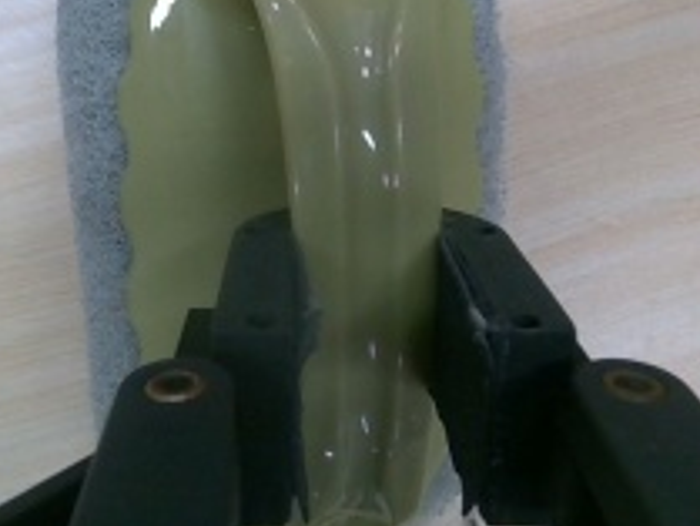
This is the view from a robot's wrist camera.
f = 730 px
Point (413, 206): less than 50 mm from camera? Answer: No.
Point (597, 316): less than 90 mm from camera? Answer: No.
Point (350, 373): less than 50 mm from camera? Answer: No.
Point (58, 179): less than 300 mm from camera? Answer: Yes.
Point (326, 423): less than 70 mm from camera? Answer: No.
